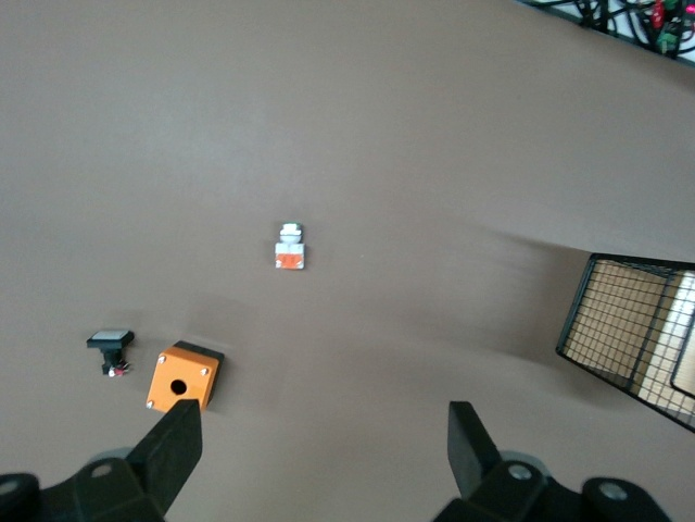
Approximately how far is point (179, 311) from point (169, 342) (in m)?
0.048

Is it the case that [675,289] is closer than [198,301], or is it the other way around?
[675,289]

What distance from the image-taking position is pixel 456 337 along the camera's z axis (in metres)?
0.618

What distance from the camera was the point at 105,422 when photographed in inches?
24.32

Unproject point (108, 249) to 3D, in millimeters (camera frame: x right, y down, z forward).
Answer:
(-345, -23, 594)

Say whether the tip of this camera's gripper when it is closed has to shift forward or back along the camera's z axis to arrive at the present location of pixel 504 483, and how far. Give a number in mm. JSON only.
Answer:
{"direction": "back", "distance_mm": 64}

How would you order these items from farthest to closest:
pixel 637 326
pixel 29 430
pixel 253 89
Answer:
1. pixel 29 430
2. pixel 253 89
3. pixel 637 326

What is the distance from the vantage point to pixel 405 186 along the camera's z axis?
59.5cm

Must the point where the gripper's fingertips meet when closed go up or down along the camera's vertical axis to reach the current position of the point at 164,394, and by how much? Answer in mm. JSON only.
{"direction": "down", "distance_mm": 107}

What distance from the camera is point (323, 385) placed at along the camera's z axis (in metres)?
0.620

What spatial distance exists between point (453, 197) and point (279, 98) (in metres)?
0.279

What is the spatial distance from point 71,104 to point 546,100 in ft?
2.166

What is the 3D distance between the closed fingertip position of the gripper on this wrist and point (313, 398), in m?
0.479

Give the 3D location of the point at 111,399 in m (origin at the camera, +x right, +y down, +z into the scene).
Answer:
(-0.353, 0.197, 0.614)

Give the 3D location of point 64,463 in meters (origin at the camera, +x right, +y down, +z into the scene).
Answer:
(-0.427, 0.295, 0.622)

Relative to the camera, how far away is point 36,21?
0.562 meters

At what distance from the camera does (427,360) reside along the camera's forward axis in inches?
24.41

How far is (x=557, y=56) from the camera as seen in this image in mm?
583

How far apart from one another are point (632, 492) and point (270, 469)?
62.2 cm

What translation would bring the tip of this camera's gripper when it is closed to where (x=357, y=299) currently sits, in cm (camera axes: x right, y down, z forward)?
(2.0, -1.3, 44.4)

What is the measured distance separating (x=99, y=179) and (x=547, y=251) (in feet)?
2.118

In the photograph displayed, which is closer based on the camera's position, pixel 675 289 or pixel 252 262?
pixel 675 289

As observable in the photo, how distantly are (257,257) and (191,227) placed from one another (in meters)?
0.102

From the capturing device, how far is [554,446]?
638 millimetres

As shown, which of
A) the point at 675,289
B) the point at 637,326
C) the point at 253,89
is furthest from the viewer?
the point at 253,89

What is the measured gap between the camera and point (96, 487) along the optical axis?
0.322 ft
